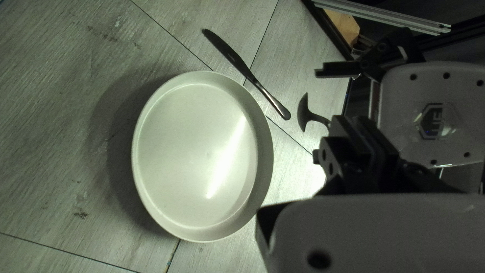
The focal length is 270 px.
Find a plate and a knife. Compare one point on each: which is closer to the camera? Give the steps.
Plate: pixel (197, 151), depth ≈ 42.2 cm
Knife: pixel (247, 73), depth ≈ 51.2 cm
Comparison: 42.2 < 51.2
Closer to the camera: plate
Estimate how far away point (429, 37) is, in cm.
66.3
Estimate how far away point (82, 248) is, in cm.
31.3
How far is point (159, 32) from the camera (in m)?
0.403
